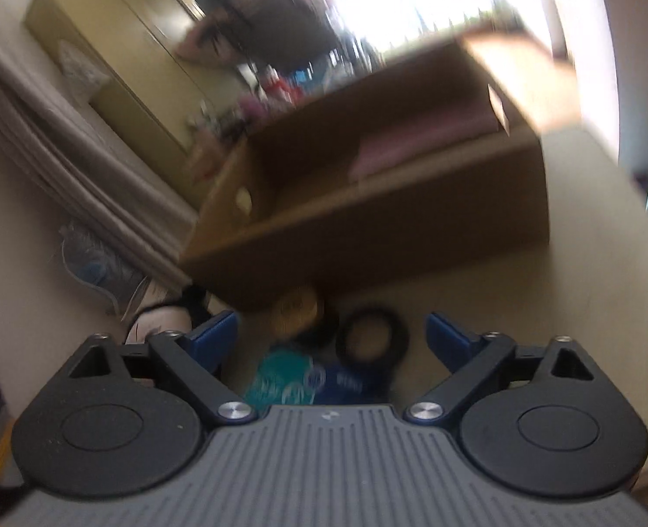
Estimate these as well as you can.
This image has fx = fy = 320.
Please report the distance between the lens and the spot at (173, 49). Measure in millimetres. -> 1186
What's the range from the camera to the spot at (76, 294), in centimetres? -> 112.7
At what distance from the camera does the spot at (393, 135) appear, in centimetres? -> 40.2
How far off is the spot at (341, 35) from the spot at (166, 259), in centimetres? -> 120.4
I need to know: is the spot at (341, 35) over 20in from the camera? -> Yes
